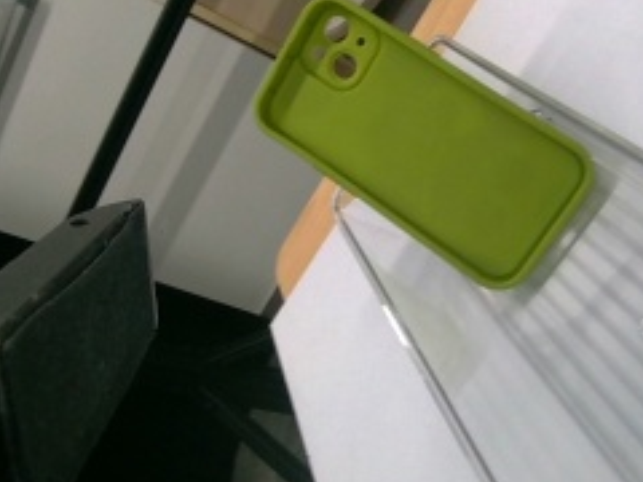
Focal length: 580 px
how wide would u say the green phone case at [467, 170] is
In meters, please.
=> About 0.074 meters.
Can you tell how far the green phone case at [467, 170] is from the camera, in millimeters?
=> About 267 millimeters.
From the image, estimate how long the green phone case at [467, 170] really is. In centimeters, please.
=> About 15.5 centimeters.
